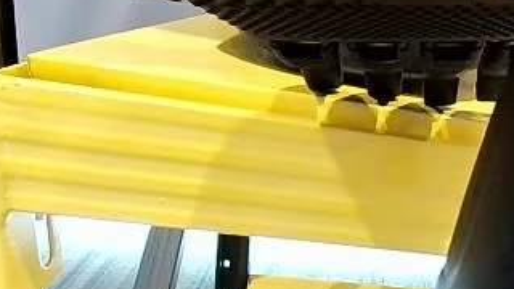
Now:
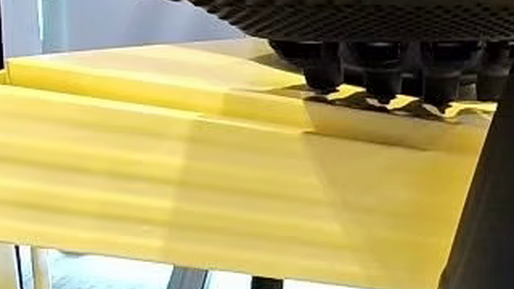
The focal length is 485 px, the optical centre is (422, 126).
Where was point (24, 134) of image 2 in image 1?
[55, 122]
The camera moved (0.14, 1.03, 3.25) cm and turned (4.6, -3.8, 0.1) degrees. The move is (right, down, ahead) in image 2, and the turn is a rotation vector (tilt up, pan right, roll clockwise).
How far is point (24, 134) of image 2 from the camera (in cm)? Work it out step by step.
Same point in image 1: (55, 122)
Lens distortion: small
Without the rotation = (55, 122) rotated by (-4.6, 3.8, -0.1) degrees = (102, 161)
Shift in x = 102 - 24 = 78 px
Pixels from centre = 102 - 422 = -320 px
Depth = (focal length · move right - pixels from centre · move ahead) / shift = (485 · 0.14 - (-320) · 3.25) / 78 = (67.9 - (-1040)) / 78 = 1107.9 / 78 = 14.2 cm
